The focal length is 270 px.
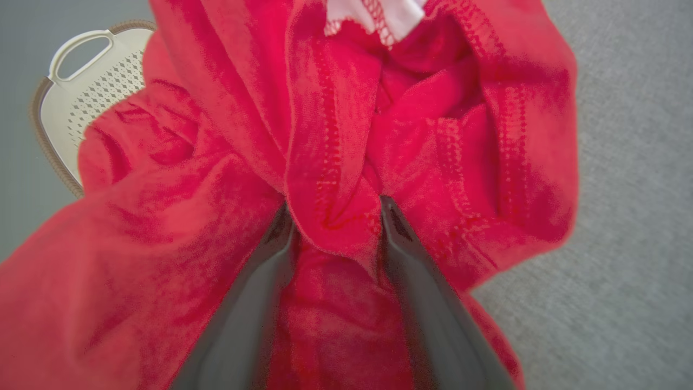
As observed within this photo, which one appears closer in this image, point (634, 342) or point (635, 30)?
point (634, 342)

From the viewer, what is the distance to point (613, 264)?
0.071 metres

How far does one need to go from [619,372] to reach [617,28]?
11.6cm

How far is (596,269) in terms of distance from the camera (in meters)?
0.071

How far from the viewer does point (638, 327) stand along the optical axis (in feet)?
0.216

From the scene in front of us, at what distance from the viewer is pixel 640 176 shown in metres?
0.077

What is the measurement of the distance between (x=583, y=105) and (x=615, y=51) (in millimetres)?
28

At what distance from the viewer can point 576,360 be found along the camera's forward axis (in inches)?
2.61

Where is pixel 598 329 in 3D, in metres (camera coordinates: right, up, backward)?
(0.068, -0.038, -0.067)

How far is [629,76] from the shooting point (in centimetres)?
8.6

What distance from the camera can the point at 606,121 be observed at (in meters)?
0.083

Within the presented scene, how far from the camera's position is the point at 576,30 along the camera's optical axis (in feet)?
0.310

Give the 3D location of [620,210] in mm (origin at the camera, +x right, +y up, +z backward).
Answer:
(81, -6, -75)

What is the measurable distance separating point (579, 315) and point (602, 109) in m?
0.066

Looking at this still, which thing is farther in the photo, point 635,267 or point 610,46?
point 610,46

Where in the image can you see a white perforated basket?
[82,92]
